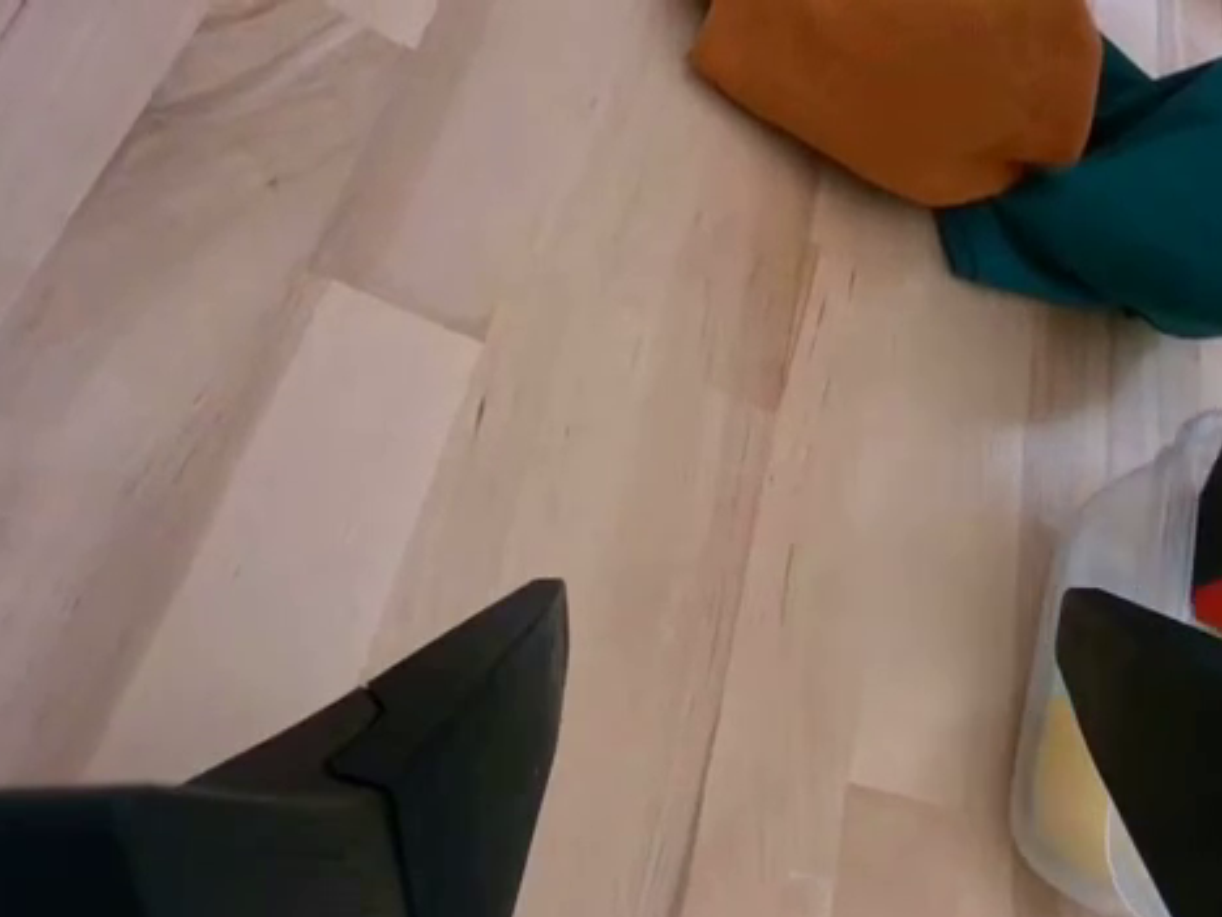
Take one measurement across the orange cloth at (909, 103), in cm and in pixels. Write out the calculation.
Actual size ~ 12.3 cm
Endpoints: (740, 103), (1092, 103)
Size in pixels = 1092 - 740 = 352 px
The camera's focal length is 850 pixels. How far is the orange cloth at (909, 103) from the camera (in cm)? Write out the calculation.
Distance from the camera = focal length * actual size / size in pixels = 850 * 12.3 / 352 = 29.7 cm
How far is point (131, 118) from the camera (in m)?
0.204
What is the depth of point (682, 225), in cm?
28.1
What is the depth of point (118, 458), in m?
0.183
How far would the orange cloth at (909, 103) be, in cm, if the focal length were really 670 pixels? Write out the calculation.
Distance from the camera = focal length * actual size / size in pixels = 670 * 12.3 / 352 = 23.4 cm
